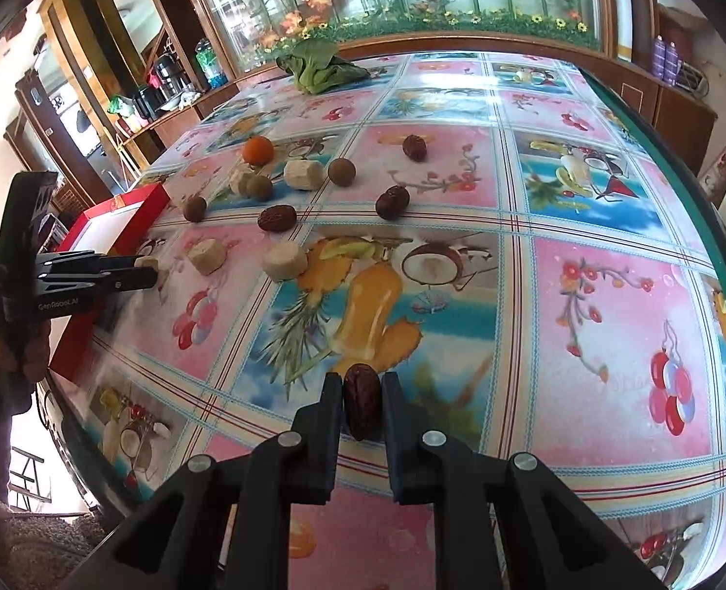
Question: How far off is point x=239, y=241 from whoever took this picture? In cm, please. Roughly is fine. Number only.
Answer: 22

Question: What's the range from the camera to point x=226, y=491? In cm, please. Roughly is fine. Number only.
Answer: 6

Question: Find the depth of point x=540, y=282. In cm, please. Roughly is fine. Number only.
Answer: 14

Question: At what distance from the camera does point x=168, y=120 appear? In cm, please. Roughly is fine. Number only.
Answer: 121

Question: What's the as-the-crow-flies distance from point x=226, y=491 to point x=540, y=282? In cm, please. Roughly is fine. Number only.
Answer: 16

